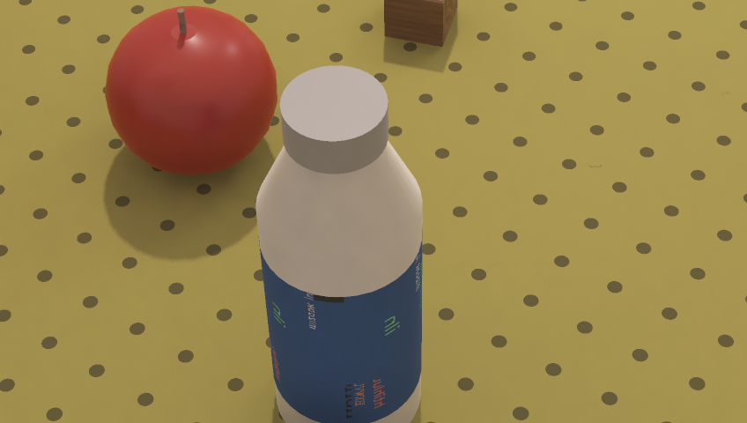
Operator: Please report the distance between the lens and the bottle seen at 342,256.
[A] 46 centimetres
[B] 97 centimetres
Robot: [A]
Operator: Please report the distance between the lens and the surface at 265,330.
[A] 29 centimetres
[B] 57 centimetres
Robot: [B]
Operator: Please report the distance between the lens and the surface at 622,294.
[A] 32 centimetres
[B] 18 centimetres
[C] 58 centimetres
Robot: [C]
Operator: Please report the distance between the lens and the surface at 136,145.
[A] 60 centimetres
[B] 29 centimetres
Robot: [A]
